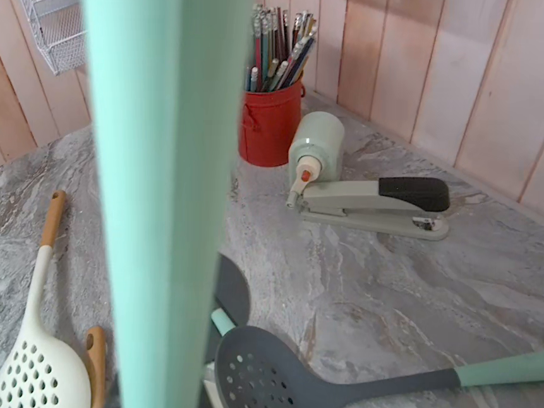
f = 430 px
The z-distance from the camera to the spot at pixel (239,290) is 48.5 centimetres.
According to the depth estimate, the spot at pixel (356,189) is 53.0 centimetres from the camera.
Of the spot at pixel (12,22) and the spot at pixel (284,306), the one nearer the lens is the spot at pixel (284,306).
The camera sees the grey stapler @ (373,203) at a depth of 52.5 centimetres.
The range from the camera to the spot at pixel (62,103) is 73.7 centimetres.
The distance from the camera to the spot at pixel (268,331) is 46.1 centimetres.
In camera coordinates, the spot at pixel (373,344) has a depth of 45.5 centimetres.
